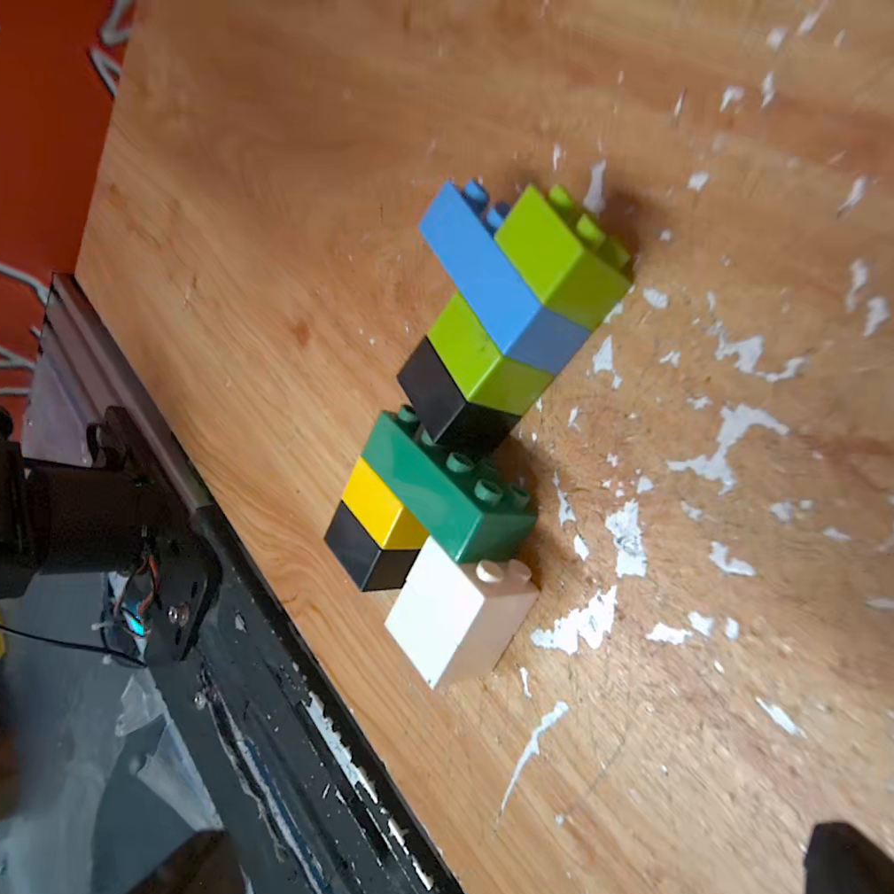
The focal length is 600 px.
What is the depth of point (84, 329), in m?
0.503
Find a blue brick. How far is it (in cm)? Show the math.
Position in the image: (536, 338)
Endpoints: (442, 188), (562, 367)
Size in the image = sqrt((562 - 442)^2 + (367 - 188)^2) = 216 px
Physical size ≈ 7.0 cm
Depth = focal length * physical size / size in the image = 600 * 7.0 / 216 = 19.4 cm
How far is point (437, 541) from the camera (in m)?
0.205
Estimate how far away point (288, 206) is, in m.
0.326
